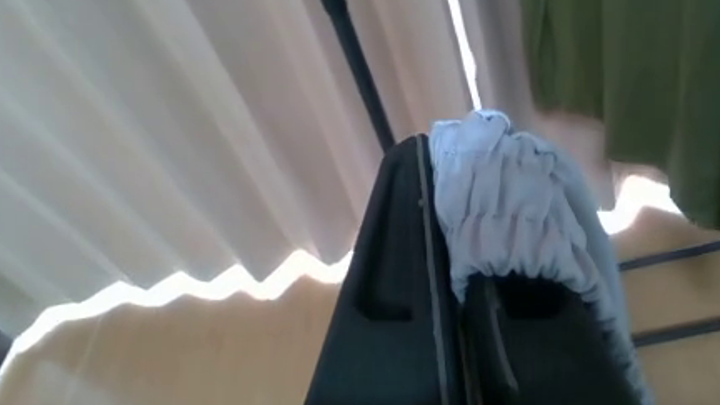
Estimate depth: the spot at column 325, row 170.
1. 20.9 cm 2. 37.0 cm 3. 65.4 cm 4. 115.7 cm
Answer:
4.
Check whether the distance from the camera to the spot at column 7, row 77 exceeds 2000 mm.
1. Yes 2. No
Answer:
2.
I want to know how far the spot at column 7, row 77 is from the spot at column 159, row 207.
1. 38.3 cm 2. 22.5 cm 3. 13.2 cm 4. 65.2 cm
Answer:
1.
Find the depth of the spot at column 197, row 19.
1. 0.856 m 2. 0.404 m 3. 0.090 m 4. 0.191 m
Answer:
1.
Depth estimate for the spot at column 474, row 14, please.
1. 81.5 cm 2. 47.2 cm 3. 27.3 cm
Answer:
1.
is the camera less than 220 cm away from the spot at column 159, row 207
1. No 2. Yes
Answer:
2.
